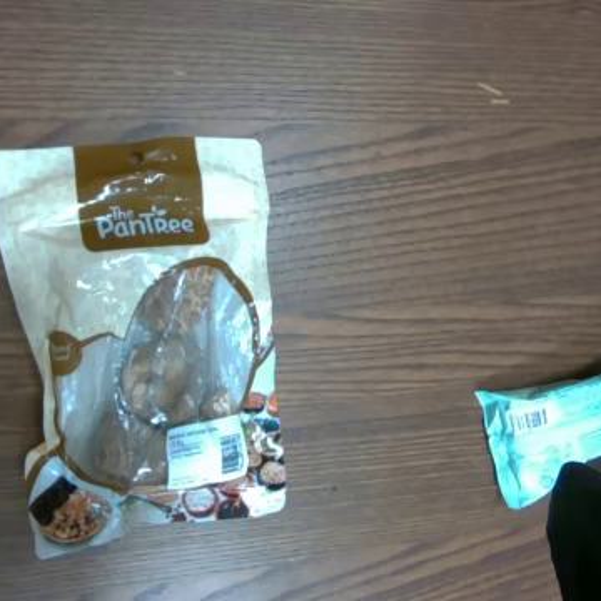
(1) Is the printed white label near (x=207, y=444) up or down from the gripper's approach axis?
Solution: down
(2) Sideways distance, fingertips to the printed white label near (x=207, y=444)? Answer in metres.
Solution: left: 0.028 m
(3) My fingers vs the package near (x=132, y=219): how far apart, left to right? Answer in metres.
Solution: left: 0.067 m
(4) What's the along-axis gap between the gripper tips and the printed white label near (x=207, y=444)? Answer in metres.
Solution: around 0.175 m
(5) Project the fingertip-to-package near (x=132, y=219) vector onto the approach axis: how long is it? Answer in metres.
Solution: around 0.215 m
